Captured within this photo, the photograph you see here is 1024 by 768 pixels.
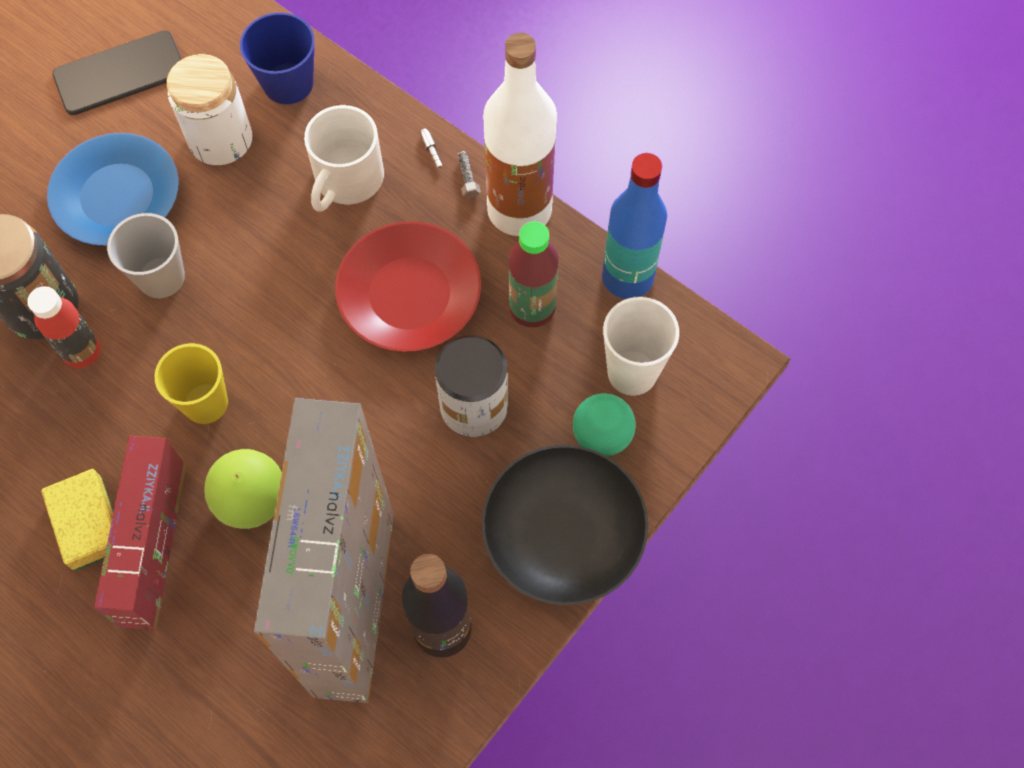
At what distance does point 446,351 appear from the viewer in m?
1.30

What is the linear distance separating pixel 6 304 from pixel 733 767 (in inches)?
51.38

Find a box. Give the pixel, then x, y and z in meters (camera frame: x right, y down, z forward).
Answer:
(141,534), at (-0.365, 0.148, 1.252)

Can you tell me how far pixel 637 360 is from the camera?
141.4 centimetres

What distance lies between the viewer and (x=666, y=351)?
4.440ft

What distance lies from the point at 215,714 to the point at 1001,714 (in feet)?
4.41

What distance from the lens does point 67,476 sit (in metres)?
1.37

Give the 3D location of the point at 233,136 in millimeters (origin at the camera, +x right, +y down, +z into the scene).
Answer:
(-323, -287, 1478)

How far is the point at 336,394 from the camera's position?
4.607ft

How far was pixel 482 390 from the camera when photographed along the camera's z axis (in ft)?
4.22

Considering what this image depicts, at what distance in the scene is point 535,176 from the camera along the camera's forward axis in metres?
1.37

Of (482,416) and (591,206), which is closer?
(482,416)

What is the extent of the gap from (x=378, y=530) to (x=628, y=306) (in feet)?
1.15

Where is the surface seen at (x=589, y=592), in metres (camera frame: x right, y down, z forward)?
(0.079, 0.212, 1.292)

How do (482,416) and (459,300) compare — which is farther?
(459,300)

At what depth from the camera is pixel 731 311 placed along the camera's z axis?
232.4cm

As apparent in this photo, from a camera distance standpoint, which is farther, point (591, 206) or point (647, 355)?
point (591, 206)

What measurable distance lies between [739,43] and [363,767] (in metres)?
1.79
